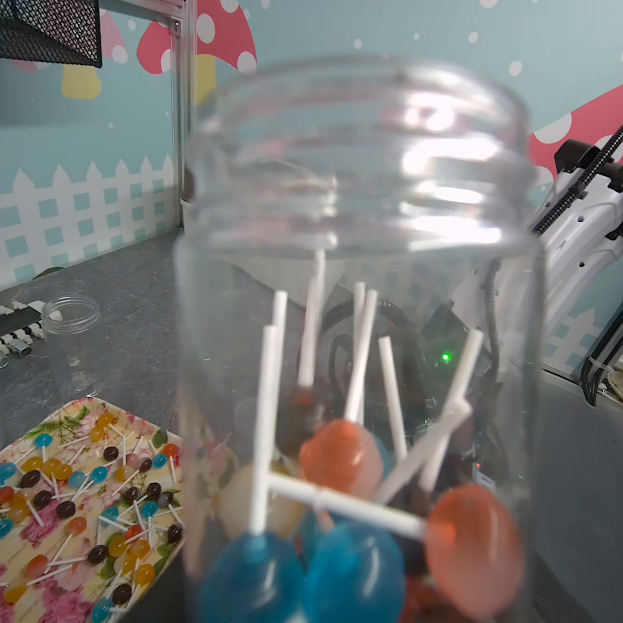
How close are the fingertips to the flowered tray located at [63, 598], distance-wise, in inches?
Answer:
I estimate 13.8 in.
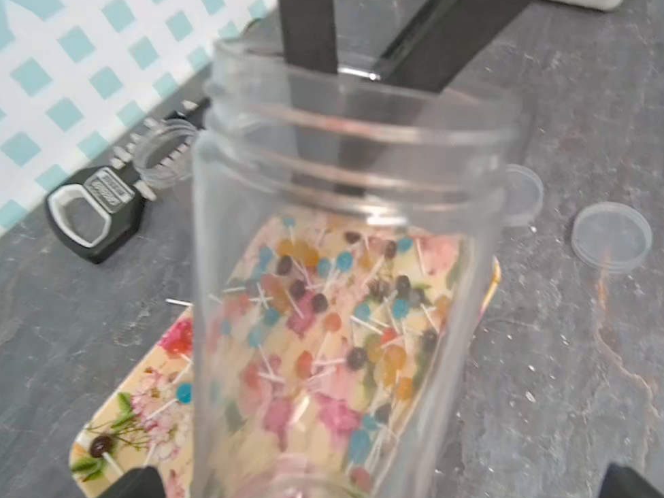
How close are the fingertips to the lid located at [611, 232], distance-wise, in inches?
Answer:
I estimate 12.8 in.
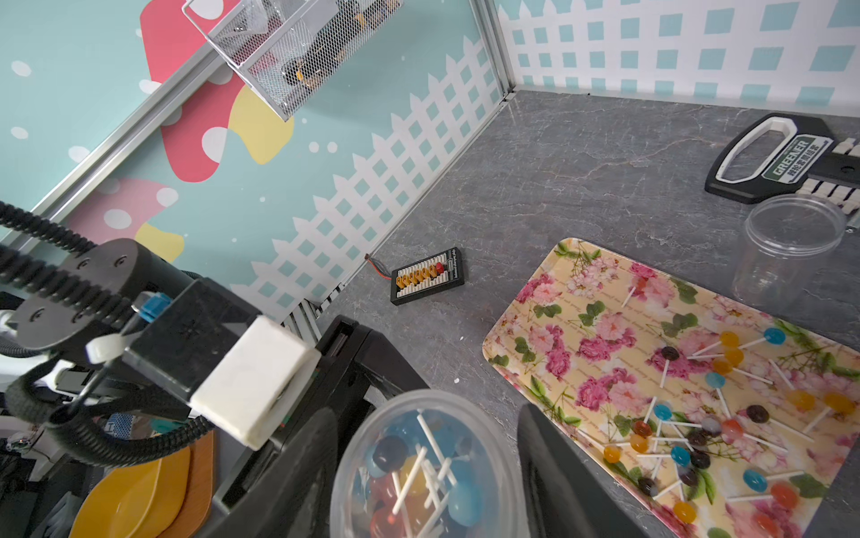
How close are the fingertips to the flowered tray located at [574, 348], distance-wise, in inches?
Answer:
I estimate 13.6 in.
